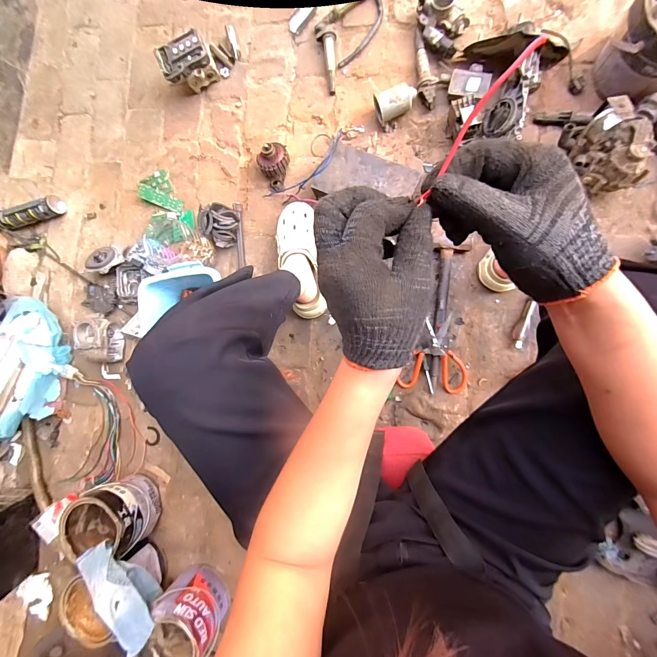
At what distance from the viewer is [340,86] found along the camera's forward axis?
795 millimetres

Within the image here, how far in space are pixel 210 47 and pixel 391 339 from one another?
38.67 inches

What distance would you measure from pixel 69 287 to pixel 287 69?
2.741 ft

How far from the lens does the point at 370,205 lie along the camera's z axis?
0.718 ft

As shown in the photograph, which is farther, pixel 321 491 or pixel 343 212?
pixel 321 491

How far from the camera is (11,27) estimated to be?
92.3 centimetres

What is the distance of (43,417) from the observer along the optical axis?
2.897ft

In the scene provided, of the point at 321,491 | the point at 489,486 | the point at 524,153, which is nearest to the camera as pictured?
the point at 524,153

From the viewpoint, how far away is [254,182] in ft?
2.751

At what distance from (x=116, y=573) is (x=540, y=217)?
0.991 m

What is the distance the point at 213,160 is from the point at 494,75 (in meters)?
0.687

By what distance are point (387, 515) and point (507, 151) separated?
415 millimetres

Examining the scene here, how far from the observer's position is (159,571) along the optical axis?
2.758ft

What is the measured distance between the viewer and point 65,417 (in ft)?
3.072

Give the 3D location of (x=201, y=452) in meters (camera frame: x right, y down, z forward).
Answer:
(-0.153, 0.149, 0.396)

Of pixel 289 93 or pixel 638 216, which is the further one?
pixel 289 93

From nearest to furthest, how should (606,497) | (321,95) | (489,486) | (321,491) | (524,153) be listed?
(524,153), (321,491), (606,497), (489,486), (321,95)

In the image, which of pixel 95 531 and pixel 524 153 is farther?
pixel 95 531

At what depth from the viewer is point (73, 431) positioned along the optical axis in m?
0.943

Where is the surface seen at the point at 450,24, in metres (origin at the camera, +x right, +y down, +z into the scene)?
(0.264, -0.657, 0.711)

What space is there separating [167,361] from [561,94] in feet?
3.066

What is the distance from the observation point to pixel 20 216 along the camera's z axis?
903 millimetres

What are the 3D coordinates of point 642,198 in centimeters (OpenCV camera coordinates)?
(64.9, -26.8, 67.9)
